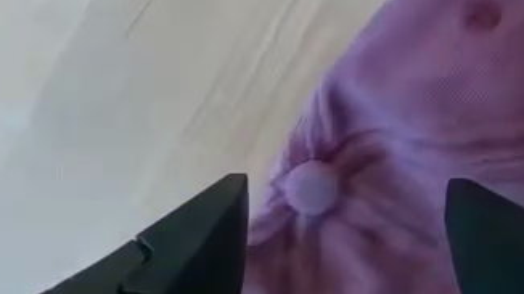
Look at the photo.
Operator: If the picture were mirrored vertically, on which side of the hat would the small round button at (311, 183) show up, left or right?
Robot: left
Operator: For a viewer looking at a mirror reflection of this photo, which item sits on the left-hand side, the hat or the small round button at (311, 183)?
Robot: the hat
